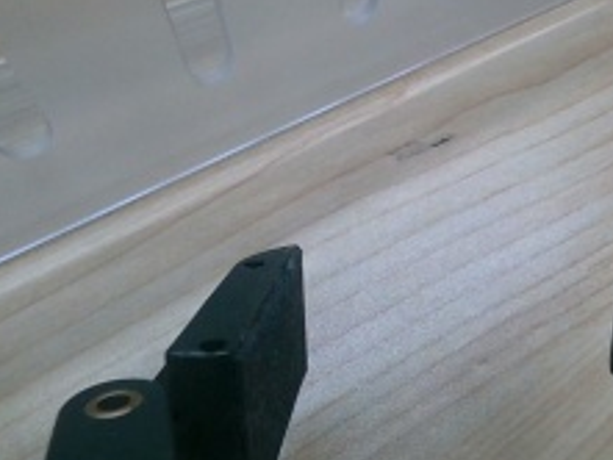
Q1. please estimate depth for the spot at pixel (115, 419)
A1. It's roughly 70 mm from the lens.

Q2. From where this photo was taken, how far away is the spot at pixel (206, 422)?
A2. It's 78 mm away.

Q3. Does the spot at pixel (226, 245) lie beyond 300 mm of the camera?
A3. No.

